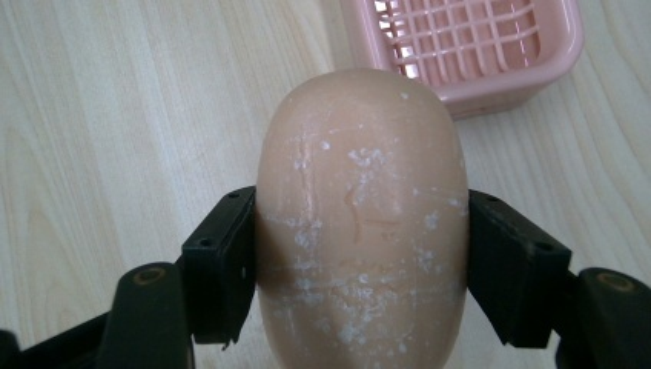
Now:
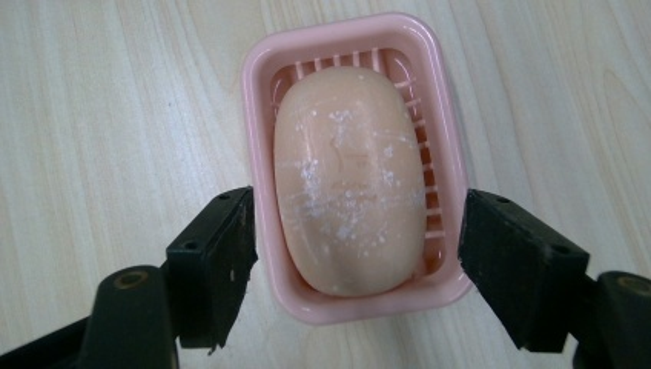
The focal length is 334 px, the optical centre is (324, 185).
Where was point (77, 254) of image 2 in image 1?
[143, 104]
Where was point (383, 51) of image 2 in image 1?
out of view
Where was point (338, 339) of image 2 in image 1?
hidden
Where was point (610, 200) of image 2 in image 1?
out of view
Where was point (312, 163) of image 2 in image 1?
moved
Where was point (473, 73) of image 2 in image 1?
out of view
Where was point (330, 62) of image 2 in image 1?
out of view
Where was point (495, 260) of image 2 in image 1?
on the gripper
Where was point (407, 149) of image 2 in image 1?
moved
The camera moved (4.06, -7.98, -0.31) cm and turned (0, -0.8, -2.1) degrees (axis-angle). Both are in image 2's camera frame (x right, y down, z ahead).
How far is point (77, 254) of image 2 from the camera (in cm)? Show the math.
In image 1: (143, 104)
Lens distortion: small
Without the rotation = (143, 104) rotated by (0, 0.8, 2.1) degrees = (152, 98)
Shift in y = 98 - 254 = -156 px
Pixels from centre = 98 - 185 = -87 px
Depth = (focal length * move down - pixels from centre * move ahead) / shift = (334 * (-7.98) - (-87) * (-0.31)) / (-156) = (-2665.32 - 26.97) / (-156) = -2692.29 / (-156) = 17.3 cm
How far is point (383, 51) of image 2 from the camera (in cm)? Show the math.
In image 1: out of view, so can't triangulate
Depth: about 13.8 cm
